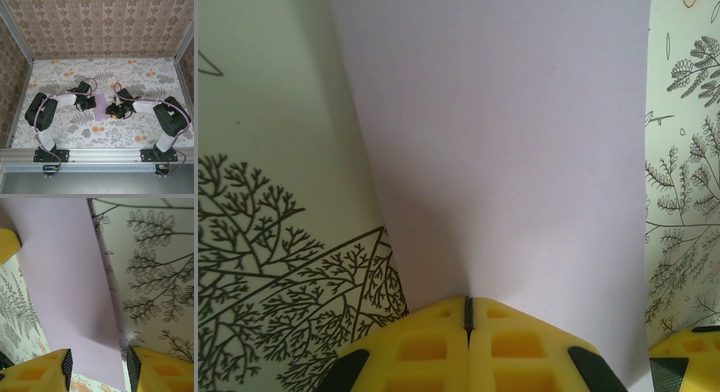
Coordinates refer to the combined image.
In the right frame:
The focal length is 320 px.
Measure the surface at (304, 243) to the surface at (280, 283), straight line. 1.0 centimeters.
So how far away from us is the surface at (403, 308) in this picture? 8.4 centimeters.
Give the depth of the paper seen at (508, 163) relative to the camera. 8.8 centimeters.
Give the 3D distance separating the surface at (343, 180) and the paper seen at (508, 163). 4.4 centimeters.
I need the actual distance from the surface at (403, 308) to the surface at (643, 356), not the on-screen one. 14.0 centimeters.
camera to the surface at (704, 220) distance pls 15.6 centimeters.
